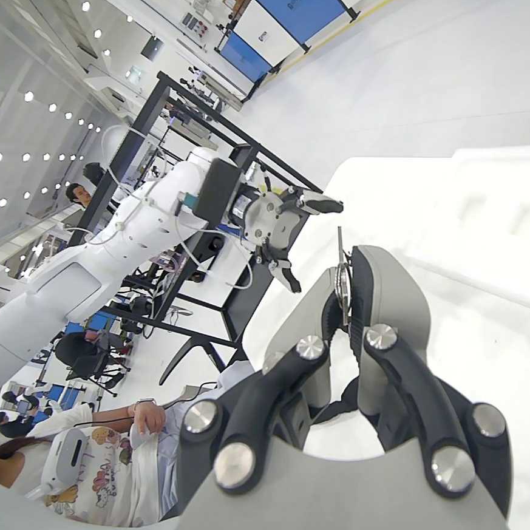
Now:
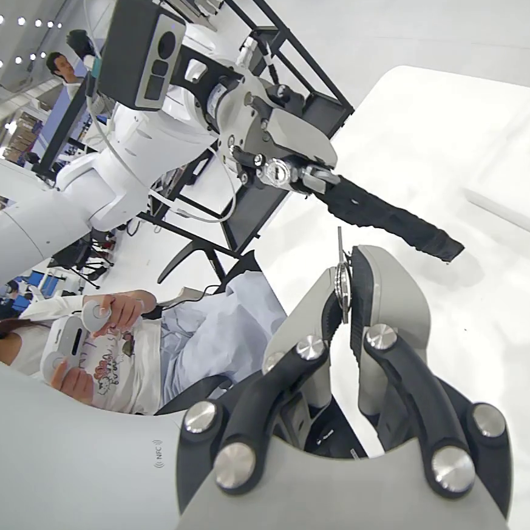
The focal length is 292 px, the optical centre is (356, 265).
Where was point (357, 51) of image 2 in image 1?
[334, 146]
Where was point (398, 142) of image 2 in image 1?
[354, 222]
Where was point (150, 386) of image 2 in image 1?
[149, 497]
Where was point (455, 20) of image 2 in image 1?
[410, 106]
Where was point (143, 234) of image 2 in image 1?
[158, 335]
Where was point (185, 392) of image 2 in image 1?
hidden
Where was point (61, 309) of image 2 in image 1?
[67, 422]
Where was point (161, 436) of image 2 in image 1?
out of view
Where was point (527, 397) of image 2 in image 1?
hidden
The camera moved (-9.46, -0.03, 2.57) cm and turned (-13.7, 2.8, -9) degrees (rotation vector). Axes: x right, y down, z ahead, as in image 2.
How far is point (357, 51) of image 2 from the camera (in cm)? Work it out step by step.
Same point in image 1: (334, 146)
Lens distortion: too large to triangulate
Depth ≈ 187.9 cm
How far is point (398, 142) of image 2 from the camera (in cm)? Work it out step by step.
Same point in image 1: (354, 222)
Lens distortion: small
Corrected for the turn = (354, 222) rotated by (13.7, -2.8, 9) degrees = (352, 146)
Shift in x = 352 - 398 = -46 px
Pixels from centre = 352 - 356 = -4 px
Depth = (focal length × move right - pixels from centre × move ahead) / shift = (292 × (-9.46) - (-4) × 2.57) / (-46) = (-2762.32 - (-10.28)) / (-46) = -2752.04 / (-46) = 59.8 cm
